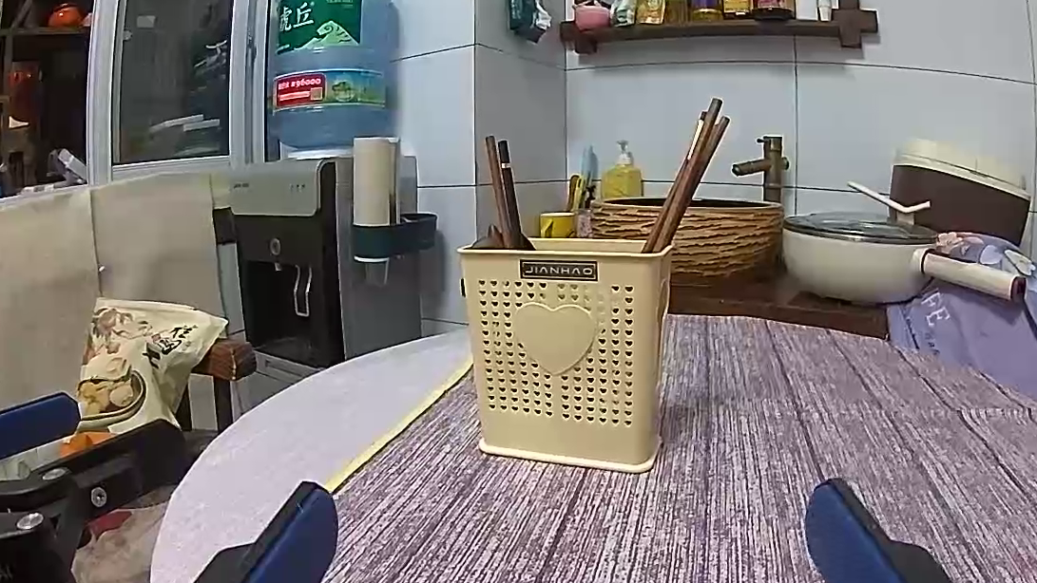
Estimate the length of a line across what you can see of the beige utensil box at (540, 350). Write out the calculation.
Real size: about 13.5 cm
Edge pixels: (471, 346), (661, 358)
Size in pixels = sqrt((661 - 471)^2 + (358 - 346)^2) = 190 px
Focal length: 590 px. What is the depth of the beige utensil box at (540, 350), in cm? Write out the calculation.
Depth = focal length * real size / size in pixels = 590 * 13.5 / 190 = 41.9 cm
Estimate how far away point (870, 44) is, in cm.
110.8
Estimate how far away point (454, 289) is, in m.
1.26
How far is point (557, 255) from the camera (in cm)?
37.9
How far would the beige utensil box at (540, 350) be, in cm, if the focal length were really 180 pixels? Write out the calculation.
Depth = focal length * real size / size in pixels = 180 * 13.5 / 190 = 12.8 cm
